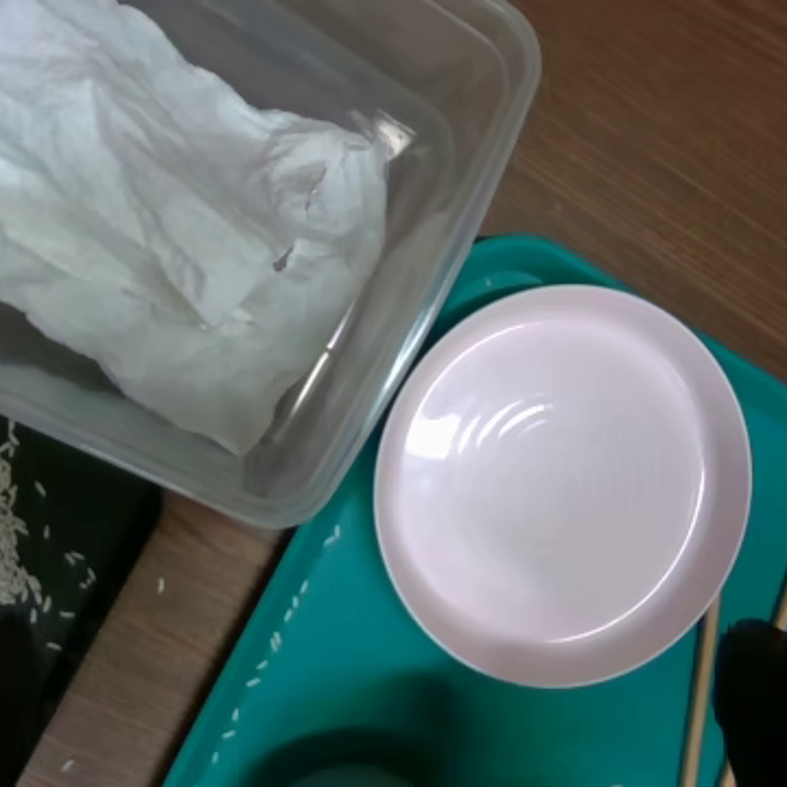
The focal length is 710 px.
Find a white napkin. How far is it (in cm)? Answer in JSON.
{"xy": [156, 210], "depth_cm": 24.9}
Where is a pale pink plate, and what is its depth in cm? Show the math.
Position in the image: (565, 479)
Edges: (562, 287), (562, 685)
Size in the image = 685 - 287 = 398 px
Real size ≈ 19.2 cm
Depth = focal length × real size / size in the image = 710 × 19.2 / 398 = 34.3 cm
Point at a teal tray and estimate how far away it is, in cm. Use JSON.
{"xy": [337, 689], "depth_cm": 33.3}
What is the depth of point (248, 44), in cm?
30.8
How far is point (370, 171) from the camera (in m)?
0.303
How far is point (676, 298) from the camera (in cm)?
36.0
